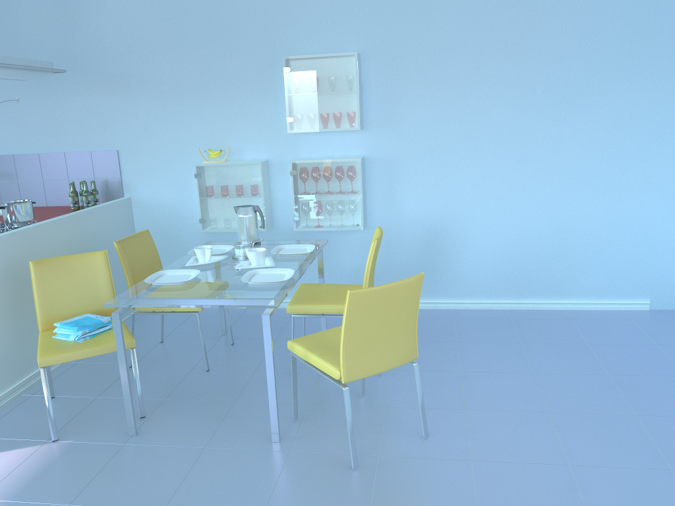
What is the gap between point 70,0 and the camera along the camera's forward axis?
3.78 meters

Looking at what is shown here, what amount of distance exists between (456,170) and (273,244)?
1.25 m

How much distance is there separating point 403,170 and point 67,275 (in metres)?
2.04

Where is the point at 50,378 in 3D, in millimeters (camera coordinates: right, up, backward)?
(-1393, -609, -2837)

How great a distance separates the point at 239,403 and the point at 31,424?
0.93m

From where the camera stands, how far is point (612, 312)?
3.67 metres

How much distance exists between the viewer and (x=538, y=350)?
124 inches

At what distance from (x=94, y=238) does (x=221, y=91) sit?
1.23m

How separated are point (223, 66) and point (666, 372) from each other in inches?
120

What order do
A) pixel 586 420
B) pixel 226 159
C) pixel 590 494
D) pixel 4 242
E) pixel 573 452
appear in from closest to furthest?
pixel 590 494 → pixel 573 452 → pixel 586 420 → pixel 4 242 → pixel 226 159

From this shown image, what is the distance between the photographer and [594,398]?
2.63 m

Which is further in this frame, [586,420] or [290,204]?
[290,204]

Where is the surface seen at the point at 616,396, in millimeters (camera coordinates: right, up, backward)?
(1256, -646, -2635)

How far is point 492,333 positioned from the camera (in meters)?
3.42

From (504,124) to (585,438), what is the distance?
196 centimetres

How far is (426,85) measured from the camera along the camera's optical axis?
11.7 ft

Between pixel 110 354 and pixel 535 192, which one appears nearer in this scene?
pixel 110 354

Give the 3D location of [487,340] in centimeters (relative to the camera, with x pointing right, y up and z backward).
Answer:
(85, -50, -333)

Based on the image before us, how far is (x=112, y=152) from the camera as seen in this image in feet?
13.0

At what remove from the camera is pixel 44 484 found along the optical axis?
2.19 metres

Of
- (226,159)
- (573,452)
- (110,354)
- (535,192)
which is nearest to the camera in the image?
(573,452)

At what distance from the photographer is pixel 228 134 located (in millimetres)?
3830

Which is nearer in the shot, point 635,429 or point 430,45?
point 635,429
